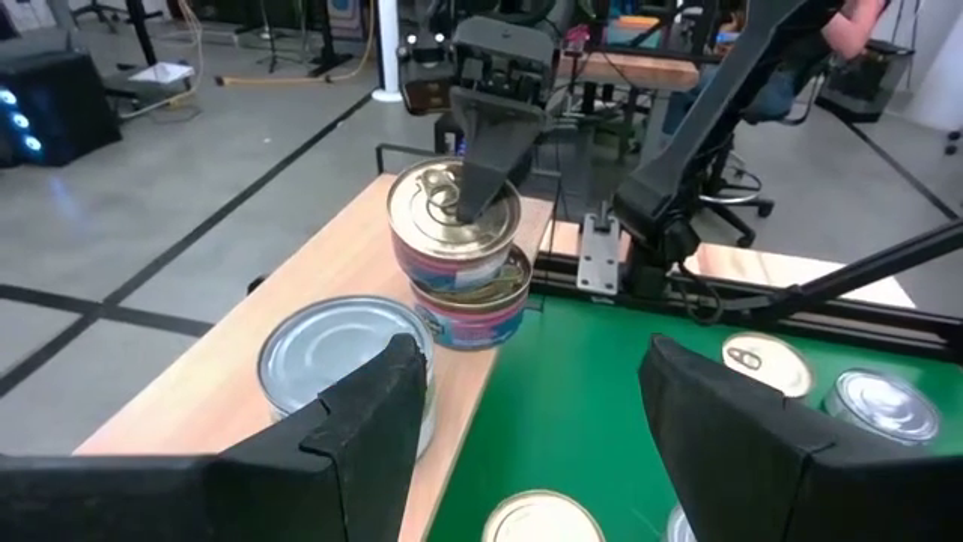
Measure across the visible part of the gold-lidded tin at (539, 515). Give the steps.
Actual size ≈ 7.4 cm
Endpoints: (491, 515), (590, 515)
Apparent size = 590 − 491 = 99 px
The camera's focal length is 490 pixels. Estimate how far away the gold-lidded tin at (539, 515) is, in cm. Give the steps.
Distance = focal length × actual size ÷ apparent size = 490 × 7.4 ÷ 99 = 36.6 cm
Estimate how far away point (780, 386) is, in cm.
45.8
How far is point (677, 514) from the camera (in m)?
0.369
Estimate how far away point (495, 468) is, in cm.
43.1
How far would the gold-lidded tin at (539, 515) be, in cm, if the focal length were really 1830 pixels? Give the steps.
Distance = focal length × actual size ÷ apparent size = 1830 × 7.4 ÷ 99 = 136.8 cm
